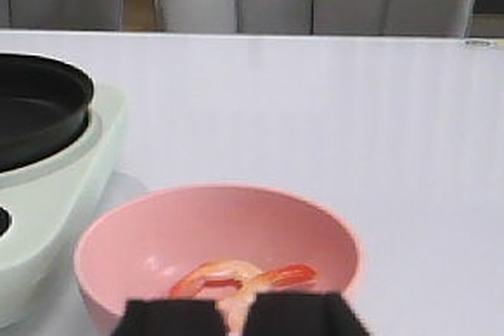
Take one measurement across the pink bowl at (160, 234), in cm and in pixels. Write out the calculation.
True span ≈ 13.2 cm
Edge pixels: (77, 274), (344, 224)
Span in pixels = √((344 - 77)² + (274 - 224)²) = 272 px
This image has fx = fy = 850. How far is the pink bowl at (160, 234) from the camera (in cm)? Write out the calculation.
Depth = focal length · true span / span in pixels = 850 · 13.2 / 272 = 41.2 cm
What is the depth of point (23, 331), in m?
0.432
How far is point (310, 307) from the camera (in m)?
0.109
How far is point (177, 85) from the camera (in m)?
0.772
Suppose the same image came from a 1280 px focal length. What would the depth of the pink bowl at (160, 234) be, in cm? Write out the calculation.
Depth = focal length · true span / span in pixels = 1280 · 13.2 / 272 = 62.1 cm
